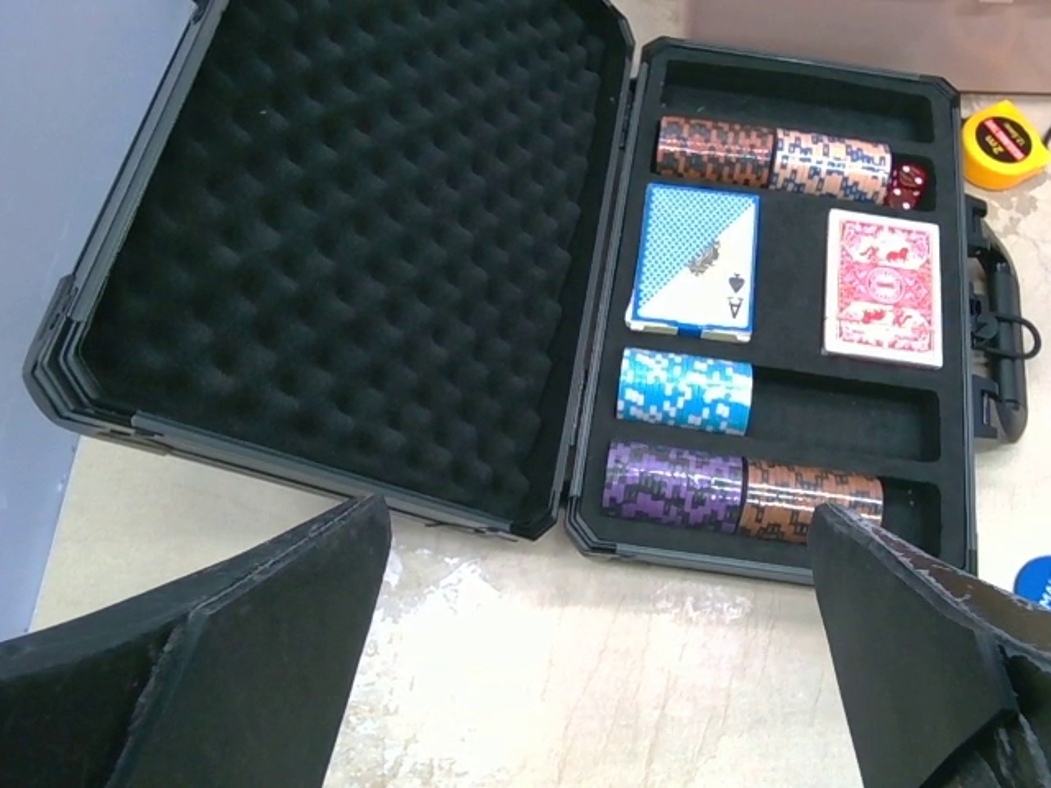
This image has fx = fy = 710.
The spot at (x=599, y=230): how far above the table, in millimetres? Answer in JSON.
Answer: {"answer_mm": 58}
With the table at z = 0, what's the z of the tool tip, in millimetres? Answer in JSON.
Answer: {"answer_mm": 260}
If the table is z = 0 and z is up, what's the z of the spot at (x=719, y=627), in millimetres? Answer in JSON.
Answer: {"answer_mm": 0}
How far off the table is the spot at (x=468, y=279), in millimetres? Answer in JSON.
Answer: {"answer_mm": 85}
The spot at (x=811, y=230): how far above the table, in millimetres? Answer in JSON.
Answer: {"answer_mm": 56}
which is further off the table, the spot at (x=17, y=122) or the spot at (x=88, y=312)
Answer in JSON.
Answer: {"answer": "spot at (x=88, y=312)"}
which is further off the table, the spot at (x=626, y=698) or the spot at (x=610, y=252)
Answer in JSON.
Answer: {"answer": "spot at (x=610, y=252)"}
